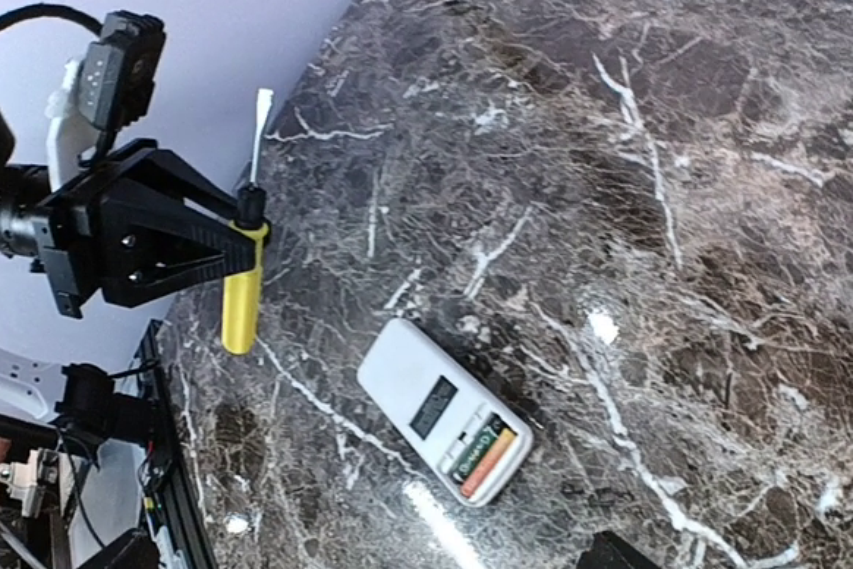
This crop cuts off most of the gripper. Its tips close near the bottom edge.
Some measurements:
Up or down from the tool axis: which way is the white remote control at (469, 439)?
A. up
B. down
B. down
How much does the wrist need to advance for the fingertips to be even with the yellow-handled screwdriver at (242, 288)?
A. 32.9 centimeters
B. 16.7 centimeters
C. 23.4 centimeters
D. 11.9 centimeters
B. 16.7 centimeters
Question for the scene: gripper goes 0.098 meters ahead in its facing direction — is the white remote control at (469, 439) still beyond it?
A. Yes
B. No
A. Yes
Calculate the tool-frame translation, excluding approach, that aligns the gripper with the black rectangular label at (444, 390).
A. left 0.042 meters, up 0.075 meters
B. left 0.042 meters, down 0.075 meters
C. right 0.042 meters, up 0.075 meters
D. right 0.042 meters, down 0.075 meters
D. right 0.042 meters, down 0.075 meters
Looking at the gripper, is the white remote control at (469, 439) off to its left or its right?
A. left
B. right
B. right
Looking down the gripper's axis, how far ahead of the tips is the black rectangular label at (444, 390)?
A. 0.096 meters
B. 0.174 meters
B. 0.174 meters
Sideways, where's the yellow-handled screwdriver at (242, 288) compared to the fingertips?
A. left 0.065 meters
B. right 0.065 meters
A. left 0.065 meters
